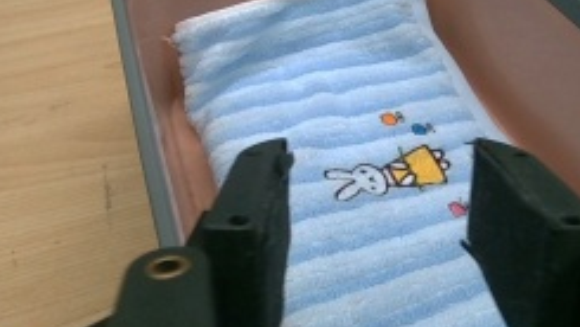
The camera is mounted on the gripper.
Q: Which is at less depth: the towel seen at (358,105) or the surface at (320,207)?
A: The surface at (320,207)
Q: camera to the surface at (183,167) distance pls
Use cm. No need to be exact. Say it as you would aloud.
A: Twenty-seven centimetres
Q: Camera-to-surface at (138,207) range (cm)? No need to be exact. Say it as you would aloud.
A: Twenty-six centimetres
